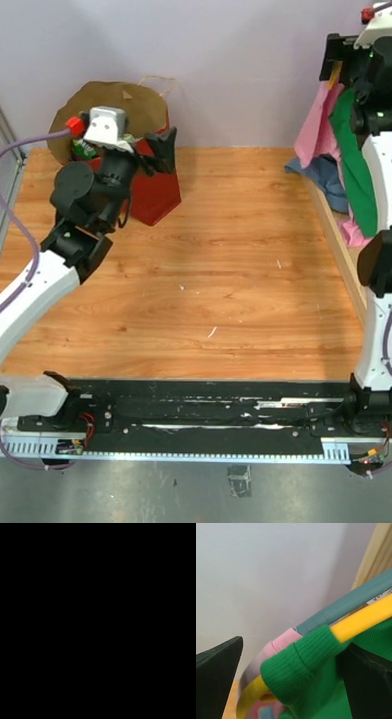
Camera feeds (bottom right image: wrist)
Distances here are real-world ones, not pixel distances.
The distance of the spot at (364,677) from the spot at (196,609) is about 291 millimeters.
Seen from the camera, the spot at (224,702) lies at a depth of 114 millimeters.
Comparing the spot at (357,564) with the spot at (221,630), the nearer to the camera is the spot at (357,564).
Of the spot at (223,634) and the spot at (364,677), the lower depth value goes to the spot at (364,677).
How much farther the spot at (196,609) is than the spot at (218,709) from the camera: 176 millimeters.
